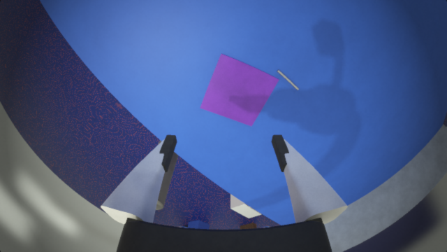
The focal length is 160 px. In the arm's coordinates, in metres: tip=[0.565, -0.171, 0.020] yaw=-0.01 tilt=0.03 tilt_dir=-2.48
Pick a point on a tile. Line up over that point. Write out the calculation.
Tile: pixel (237, 90)
Going straight down, the gripper lands at: (225, 91)
Offset right in the image ≈ 0.017 m
Offset up in the image ≈ 0.002 m
Image right, in the arm's axes = (cos(yaw), sin(yaw)) = (cos(-0.01), sin(-0.01)) = (1.000, -0.010)
Image up, in the arm's axes = (-sin(yaw), cos(yaw)) = (0.010, 1.000)
Move = offset right × image right + offset up × image up = 0.017 × (1.000, -0.010) + 0.002 × (0.010, 1.000) = (0.017, 0.002) m
Goal = tip + move = (0.565, -0.171) + (0.017, 0.002) = (0.582, -0.169) m
Distance to move = √(0.017² + 0.002²) = 0.017 m
Lined up to begin with (within 0.02 m)? 0.017 < 0.02, so yes
